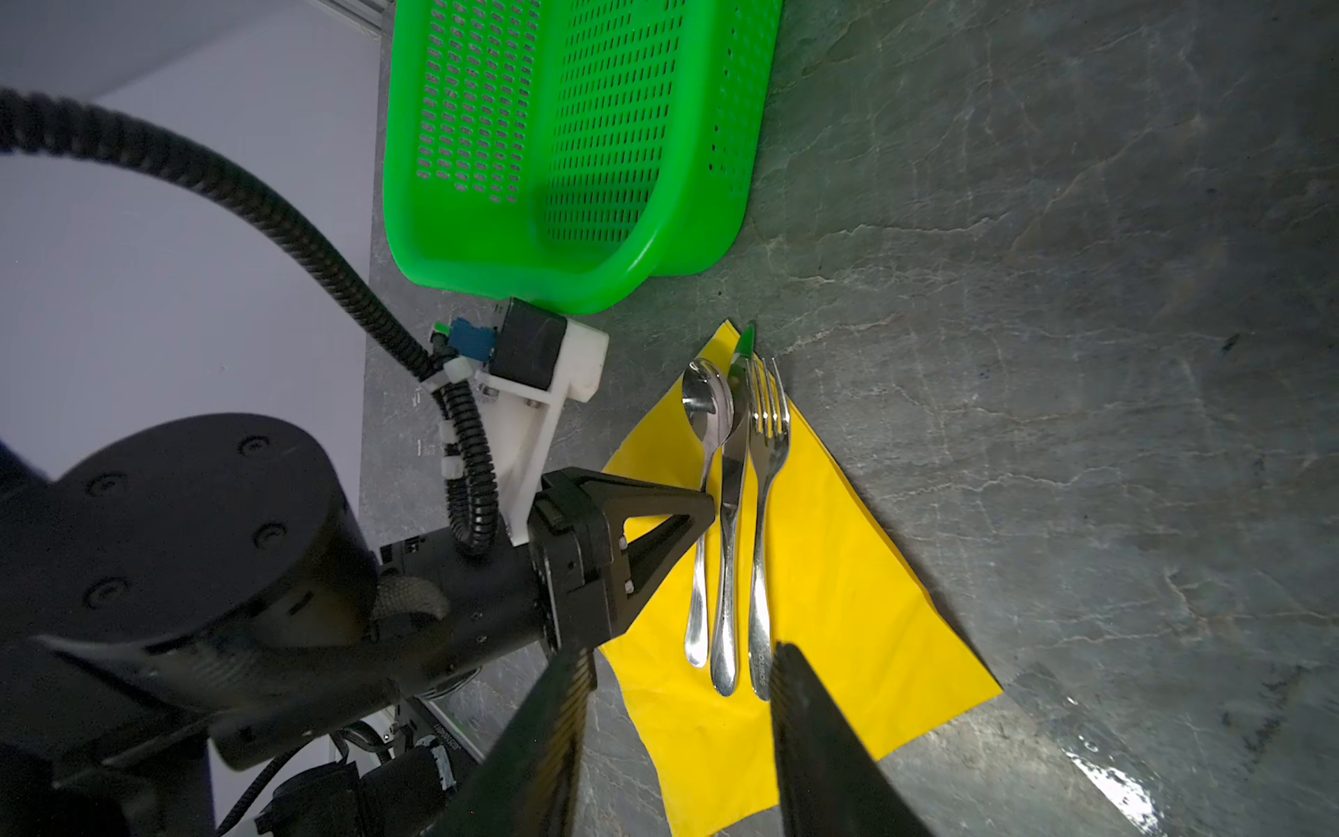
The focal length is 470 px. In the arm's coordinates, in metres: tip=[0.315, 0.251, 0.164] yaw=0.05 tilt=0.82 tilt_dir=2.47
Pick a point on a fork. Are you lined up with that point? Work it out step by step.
Fork: at (768, 434)
Spot straight below the gripper: (880, 533)
Gap right in the picture ~ -0.054 m
Gap up in the picture ~ 0.041 m
Picture right, in the arm's axes = (cos(yaw), sin(yaw)) = (cos(0.05), sin(0.05)) = (0.999, 0.050)
Picture up, in the arm's axes = (-sin(yaw), cos(yaw)) = (-0.050, 0.999)
Move = gap right * picture right + gap up * picture up = -0.054 * (0.999, 0.050) + 0.041 * (-0.050, 0.999) = (-0.056, 0.038) m
Target = tip + move = (0.315, 0.251) + (-0.056, 0.038) = (0.259, 0.289) m
Length of the move = sqrt((-0.056)**2 + 0.038**2) = 0.068 m
Lined up (within 0.02 m)? 0.068 >= 0.02, so no
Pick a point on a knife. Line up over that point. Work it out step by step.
Knife: at (731, 508)
Spot straight below the gripper: (880, 533)
Gap right in the picture ~ -0.077 m
Gap up in the picture ~ 0.003 m
Picture right, in the arm's axes = (cos(yaw), sin(yaw)) = (cos(0.05), sin(0.05)) = (0.999, 0.050)
Picture up, in the arm's axes = (-sin(yaw), cos(yaw)) = (-0.050, 0.999)
Move = gap right * picture right + gap up * picture up = -0.077 * (0.999, 0.050) + 0.003 * (-0.050, 0.999) = (-0.077, -0.001) m
Target = tip + move = (0.315, 0.251) + (-0.077, -0.001) = (0.238, 0.250) m
Length of the move = sqrt((-0.077)**2 + (-0.001)**2) = 0.077 m
Lined up already (within 0.02 m)? 0.077 >= 0.02, so no
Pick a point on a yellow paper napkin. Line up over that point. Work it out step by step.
Yellow paper napkin: at (855, 616)
Spot straight below the gripper: (880, 533)
Gap right in the picture ~ -0.012 m
Gap up in the picture ~ -0.036 m
Picture right, in the arm's axes = (cos(yaw), sin(yaw)) = (cos(0.05), sin(0.05)) = (0.999, 0.050)
Picture up, in the arm's axes = (-sin(yaw), cos(yaw)) = (-0.050, 0.999)
Move = gap right * picture right + gap up * picture up = -0.012 * (0.999, 0.050) + (-0.036) * (-0.050, 0.999) = (-0.010, -0.037) m
Target = tip + move = (0.315, 0.251) + (-0.010, -0.037) = (0.305, 0.214) m
Length of the move = sqrt((-0.010)**2 + (-0.037)**2) = 0.038 m
Lined up already (within 0.02 m)? 0.038 >= 0.02, so no
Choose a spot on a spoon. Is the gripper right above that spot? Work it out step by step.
Spoon: at (706, 405)
Spot straight below the gripper: (880, 533)
Gap right in the picture ~ -0.086 m
Gap up in the picture ~ 0.055 m
Picture right, in the arm's axes = (cos(yaw), sin(yaw)) = (cos(0.05), sin(0.05)) = (0.999, 0.050)
Picture up, in the arm's axes = (-sin(yaw), cos(yaw)) = (-0.050, 0.999)
Move = gap right * picture right + gap up * picture up = -0.086 * (0.999, 0.050) + 0.055 * (-0.050, 0.999) = (-0.089, 0.051) m
Target = tip + move = (0.315, 0.251) + (-0.089, 0.051) = (0.226, 0.302) m
Length of the move = sqrt((-0.089)**2 + 0.051**2) = 0.103 m
Lined up (within 0.02 m)? 0.103 >= 0.02, so no
